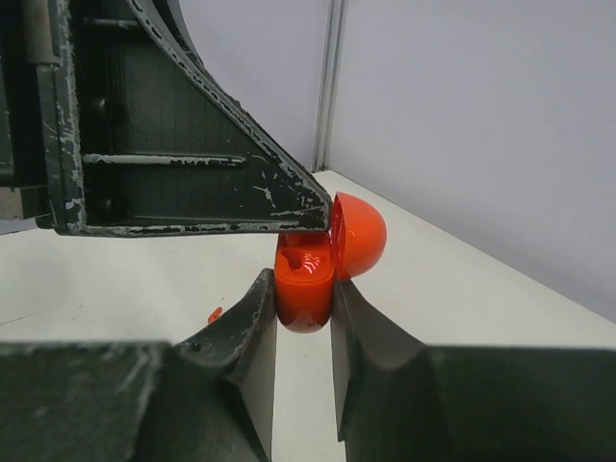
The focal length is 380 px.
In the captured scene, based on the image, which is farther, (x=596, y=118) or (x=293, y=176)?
(x=596, y=118)

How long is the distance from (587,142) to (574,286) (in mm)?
213

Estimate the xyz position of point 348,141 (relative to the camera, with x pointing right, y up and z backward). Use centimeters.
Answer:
(9.2, 21.4, -87.6)

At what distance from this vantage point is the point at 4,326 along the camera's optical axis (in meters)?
0.403

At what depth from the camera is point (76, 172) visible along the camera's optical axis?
10.6 centimetres

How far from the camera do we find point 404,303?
0.503 m

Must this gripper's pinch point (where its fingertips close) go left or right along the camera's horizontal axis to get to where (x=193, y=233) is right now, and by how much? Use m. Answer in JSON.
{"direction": "left", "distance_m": 0.036}

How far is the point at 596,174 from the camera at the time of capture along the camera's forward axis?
1.664 ft

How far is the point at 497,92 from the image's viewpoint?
0.584 m

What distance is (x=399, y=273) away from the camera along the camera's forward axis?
0.560 meters

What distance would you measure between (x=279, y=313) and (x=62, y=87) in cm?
9.2

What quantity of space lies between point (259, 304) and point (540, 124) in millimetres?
594

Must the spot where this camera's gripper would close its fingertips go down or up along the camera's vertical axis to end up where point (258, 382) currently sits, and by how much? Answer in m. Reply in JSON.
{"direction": "down", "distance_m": 0.017}

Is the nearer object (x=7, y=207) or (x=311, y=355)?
(x=7, y=207)

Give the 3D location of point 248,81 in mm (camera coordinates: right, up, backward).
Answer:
(-124, 311, -764)

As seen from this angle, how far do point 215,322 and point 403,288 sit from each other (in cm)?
47.1

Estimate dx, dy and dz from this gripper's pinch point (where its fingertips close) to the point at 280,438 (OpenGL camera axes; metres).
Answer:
(-0.024, -0.163, -0.178)

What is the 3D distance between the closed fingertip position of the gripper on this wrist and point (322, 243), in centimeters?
2.2

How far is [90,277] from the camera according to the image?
486 mm

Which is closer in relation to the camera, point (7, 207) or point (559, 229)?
point (7, 207)

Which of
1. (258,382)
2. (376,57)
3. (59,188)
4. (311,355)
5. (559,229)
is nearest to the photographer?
(258,382)

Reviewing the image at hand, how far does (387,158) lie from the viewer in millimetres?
797

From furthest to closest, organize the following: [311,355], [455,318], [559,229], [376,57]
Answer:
[376,57]
[559,229]
[455,318]
[311,355]

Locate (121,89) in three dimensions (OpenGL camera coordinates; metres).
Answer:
(-0.057, 0.044, -0.112)

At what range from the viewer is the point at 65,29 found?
0.321 feet

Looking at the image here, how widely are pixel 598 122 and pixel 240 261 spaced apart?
52.3 cm

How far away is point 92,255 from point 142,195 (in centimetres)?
48.2
